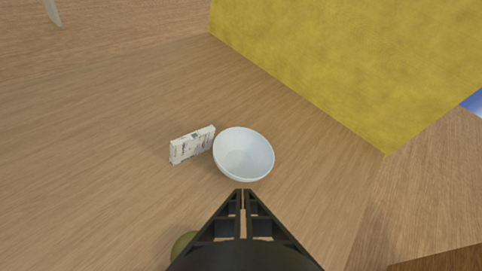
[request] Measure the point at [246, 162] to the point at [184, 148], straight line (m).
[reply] around 0.19 m
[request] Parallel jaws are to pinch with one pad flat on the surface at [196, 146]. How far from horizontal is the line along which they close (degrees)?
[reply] around 0°
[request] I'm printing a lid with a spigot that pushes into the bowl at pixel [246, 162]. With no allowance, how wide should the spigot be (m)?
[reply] around 0.17 m
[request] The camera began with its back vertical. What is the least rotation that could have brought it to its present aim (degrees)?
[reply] around 47°
